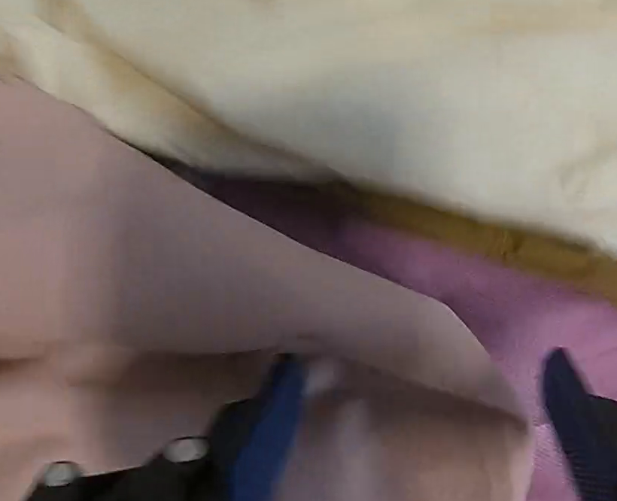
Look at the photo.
the spot at pixel (419, 422) distance from viewpoint = 10.9 centimeters
the spot at pixel (118, 249) camera distance = 11.8 centimeters
distance from camera to the spot at pixel (317, 432) = 10.8 centimeters
estimated depth of the spot at pixel (122, 371) = 12.0 centimeters
lens-to-spot at pixel (472, 422) distance = 10.6 centimeters
the spot at pixel (290, 261) z-depth = 11.8 centimeters
camera range to the spot at pixel (177, 209) = 12.1 centimeters
dist the spot at pixel (317, 432) to the spot at pixel (472, 422) = 4.0 centimeters
